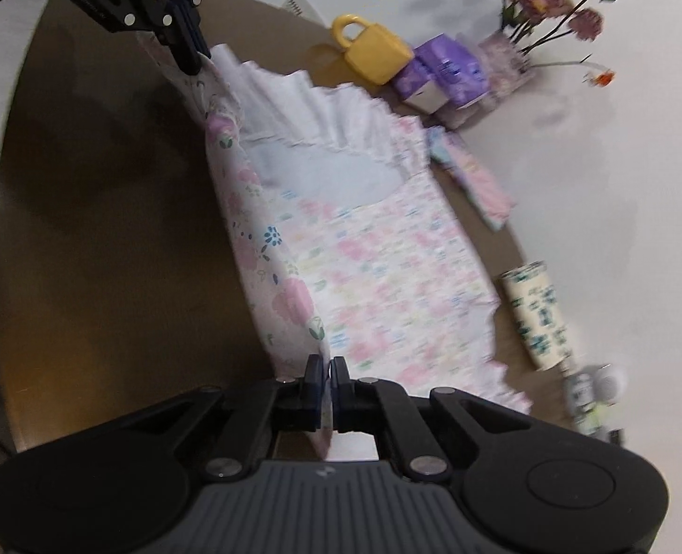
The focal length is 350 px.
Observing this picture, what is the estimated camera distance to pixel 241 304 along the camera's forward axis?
21.6 cm

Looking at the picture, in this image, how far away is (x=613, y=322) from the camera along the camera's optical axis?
562 mm

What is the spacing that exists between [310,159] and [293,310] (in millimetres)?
204

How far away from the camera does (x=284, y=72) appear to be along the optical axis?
14.47 inches

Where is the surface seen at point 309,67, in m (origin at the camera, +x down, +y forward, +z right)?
(-0.285, 0.415, -0.041)

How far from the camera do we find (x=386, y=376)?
26.5 cm

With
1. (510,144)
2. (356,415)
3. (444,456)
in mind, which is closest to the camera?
(444,456)

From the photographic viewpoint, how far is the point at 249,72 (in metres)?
0.291

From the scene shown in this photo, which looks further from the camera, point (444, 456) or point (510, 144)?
point (510, 144)

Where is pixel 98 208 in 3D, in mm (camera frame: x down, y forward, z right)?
(-42, 174, -147)

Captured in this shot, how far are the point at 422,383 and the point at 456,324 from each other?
0.329 feet

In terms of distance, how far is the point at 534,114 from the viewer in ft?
2.056

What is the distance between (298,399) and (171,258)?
143 mm

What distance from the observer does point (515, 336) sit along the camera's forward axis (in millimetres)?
482

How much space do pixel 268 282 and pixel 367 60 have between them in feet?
1.654

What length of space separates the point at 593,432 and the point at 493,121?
72.3 cm

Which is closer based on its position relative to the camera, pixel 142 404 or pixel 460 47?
pixel 142 404

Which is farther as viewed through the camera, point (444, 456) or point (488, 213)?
point (488, 213)

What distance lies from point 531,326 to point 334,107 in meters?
0.415

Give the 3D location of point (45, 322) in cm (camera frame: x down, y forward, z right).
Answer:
(2.3, 13.1, -15.1)

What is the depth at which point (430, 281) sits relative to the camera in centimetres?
36.9

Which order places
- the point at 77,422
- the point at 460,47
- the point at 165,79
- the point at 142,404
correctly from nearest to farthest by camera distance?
1. the point at 77,422
2. the point at 142,404
3. the point at 165,79
4. the point at 460,47

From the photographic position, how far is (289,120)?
1.029 feet
